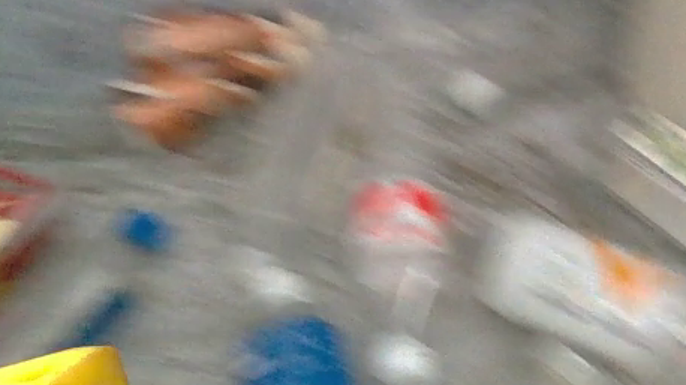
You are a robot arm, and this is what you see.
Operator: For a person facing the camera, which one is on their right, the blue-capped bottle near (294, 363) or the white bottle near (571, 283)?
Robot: The blue-capped bottle.
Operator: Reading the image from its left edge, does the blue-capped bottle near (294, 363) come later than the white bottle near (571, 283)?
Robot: No.
